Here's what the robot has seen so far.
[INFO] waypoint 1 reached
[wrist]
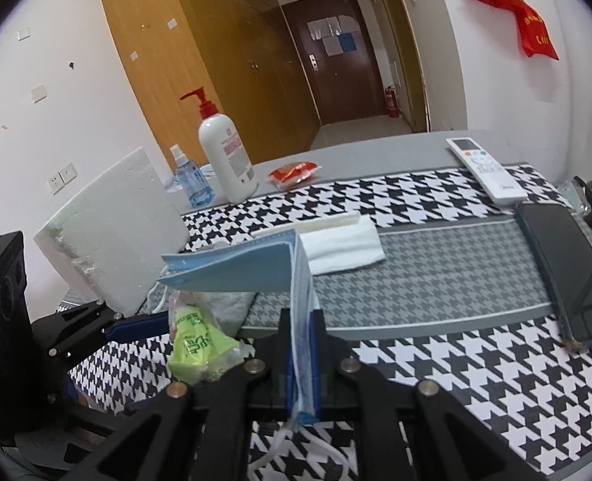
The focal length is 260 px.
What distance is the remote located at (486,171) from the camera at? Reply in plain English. The camera is 23.4 cm from the remote located at (486,171).
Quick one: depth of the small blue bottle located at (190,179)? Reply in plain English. 43.2 cm or so.
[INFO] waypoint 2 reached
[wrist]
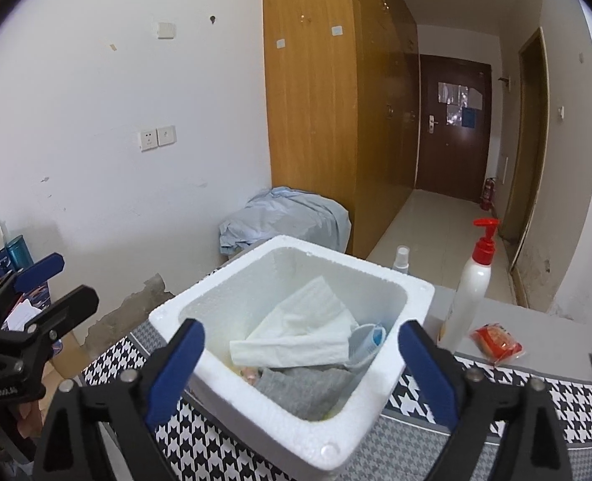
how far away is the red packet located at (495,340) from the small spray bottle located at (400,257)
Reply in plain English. They're about 20.7 cm apart.
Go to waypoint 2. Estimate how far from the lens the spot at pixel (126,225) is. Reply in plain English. Roughly 92.1 cm from the viewpoint.
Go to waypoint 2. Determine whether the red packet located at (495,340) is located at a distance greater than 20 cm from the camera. Yes
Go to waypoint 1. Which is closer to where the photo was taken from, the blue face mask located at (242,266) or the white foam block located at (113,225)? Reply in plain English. The nearer one is the blue face mask.
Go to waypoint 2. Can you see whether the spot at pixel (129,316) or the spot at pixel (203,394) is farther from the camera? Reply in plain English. I'd go with the spot at pixel (129,316).
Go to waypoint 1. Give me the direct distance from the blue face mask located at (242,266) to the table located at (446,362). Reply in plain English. Close to 14.0 cm.
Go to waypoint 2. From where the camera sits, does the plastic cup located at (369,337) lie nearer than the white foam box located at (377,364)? No
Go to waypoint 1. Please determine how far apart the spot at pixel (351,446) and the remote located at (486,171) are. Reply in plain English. Somewhere around 30.9 cm.
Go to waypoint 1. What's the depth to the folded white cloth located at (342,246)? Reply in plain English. The folded white cloth located at (342,246) sits about 23.4 cm away.
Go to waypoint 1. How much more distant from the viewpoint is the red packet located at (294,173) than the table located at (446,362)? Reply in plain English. 24.4 cm, approximately.
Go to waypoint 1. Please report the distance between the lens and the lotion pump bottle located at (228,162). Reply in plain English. Estimated at 36.6 cm.
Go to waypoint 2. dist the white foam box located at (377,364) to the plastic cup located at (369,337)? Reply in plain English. Estimated: 7.2 cm.
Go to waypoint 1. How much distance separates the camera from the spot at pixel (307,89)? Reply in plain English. About 319.5 cm.
